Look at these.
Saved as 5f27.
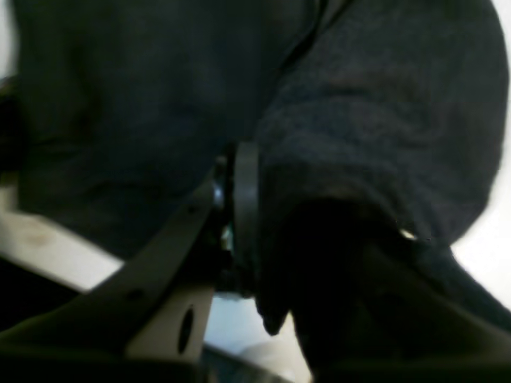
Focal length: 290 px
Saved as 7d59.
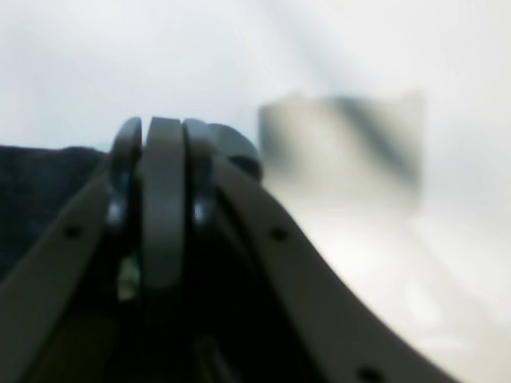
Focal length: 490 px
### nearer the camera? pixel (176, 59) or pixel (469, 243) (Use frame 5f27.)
Pixel (469, 243)

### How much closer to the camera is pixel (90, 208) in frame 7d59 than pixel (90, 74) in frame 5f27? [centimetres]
12.0 centimeters

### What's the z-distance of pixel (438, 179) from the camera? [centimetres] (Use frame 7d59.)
14.8 centimeters

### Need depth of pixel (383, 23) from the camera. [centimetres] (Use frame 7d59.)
14.0 centimeters

